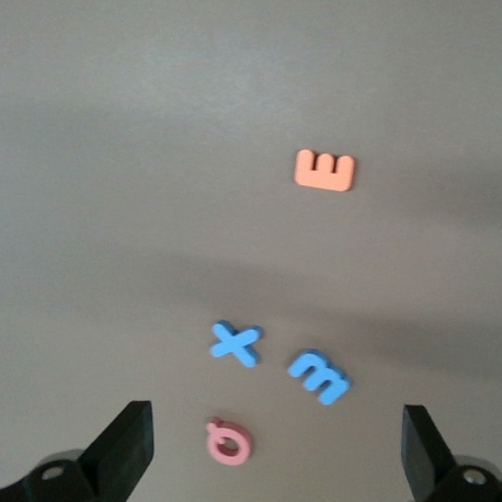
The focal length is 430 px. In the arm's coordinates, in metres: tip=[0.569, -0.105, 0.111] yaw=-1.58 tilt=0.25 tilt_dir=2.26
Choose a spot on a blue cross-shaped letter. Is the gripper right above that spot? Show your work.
Blue cross-shaped letter: pixel (234, 342)
Going straight down, the gripper lands at: (324, 315)
Gap right in the image ≈ -0.061 m
Gap up in the image ≈ -0.022 m
Image right, in the arm's axes = (cos(yaw), sin(yaw)) = (cos(-1.58), sin(-1.58)) = (-0.009, -1.000)
Image up, in the arm's axes = (-sin(yaw), cos(yaw)) = (1.000, -0.009)
Move = gap right × image right + gap up × image up = -0.061 × (-0.009, -1.000) + (-0.022) × (1.000, -0.009) = (-0.021, 0.061) m
New position = tip + move = (0.569, -0.105) + (-0.021, 0.061) = (0.548, -0.044) m
Length of the move = √((-0.021)² + 0.061²) = 0.065 m
Lined up (within 0.02 m)? 0.065 ≥ 0.02, so no
